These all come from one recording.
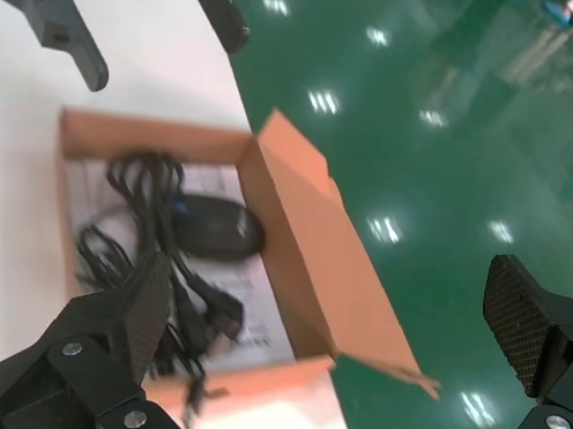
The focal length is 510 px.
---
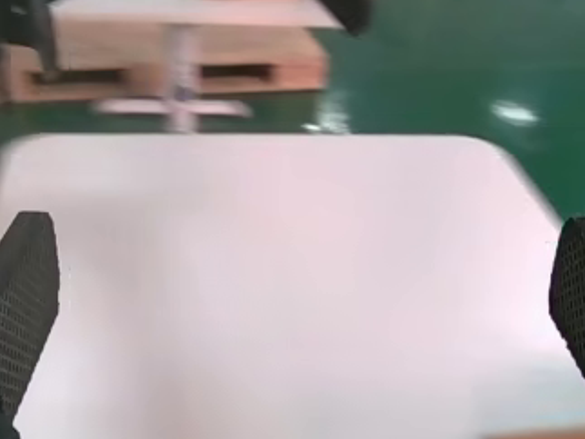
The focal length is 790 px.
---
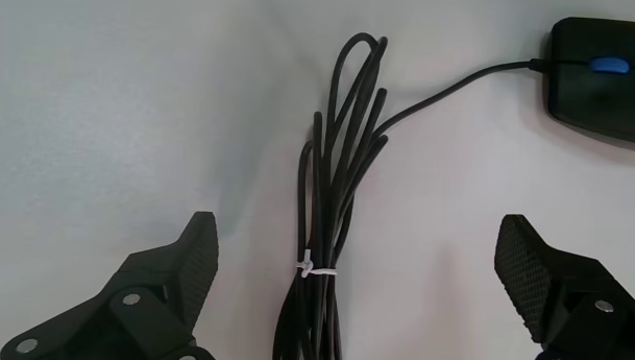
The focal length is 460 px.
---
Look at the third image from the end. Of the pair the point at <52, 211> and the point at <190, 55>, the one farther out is the point at <190, 55>.
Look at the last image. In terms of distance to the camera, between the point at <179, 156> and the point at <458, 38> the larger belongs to the point at <458, 38>.
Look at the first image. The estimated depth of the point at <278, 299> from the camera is 42.5 centimetres.
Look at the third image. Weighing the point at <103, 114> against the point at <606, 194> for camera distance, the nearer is the point at <103, 114>.
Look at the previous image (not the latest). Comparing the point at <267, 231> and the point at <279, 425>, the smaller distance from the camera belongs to the point at <279, 425>.
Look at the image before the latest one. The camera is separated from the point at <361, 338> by 63.8 centimetres.
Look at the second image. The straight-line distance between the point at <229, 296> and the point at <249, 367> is 8.2 centimetres.
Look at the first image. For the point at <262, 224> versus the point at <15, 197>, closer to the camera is the point at <15, 197>.
